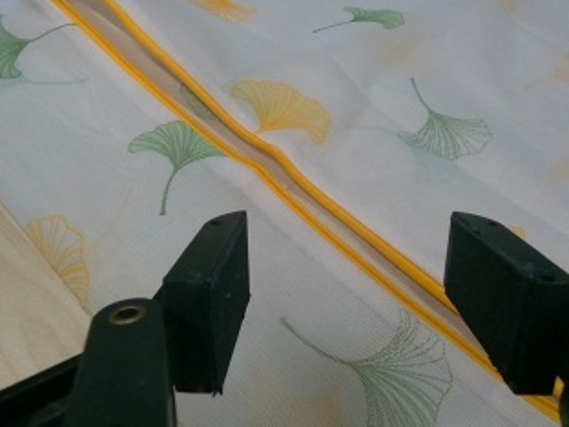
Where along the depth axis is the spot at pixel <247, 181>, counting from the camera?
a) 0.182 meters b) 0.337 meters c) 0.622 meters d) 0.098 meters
a
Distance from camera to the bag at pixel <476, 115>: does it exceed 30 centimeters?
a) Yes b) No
b
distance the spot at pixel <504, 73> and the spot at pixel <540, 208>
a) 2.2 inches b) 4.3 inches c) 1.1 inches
b
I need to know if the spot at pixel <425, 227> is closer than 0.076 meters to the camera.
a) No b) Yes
a
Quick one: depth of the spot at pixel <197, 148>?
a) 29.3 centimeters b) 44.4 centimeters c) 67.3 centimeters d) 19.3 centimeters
d
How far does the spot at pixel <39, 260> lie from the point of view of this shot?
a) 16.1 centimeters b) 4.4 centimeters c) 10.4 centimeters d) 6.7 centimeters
a
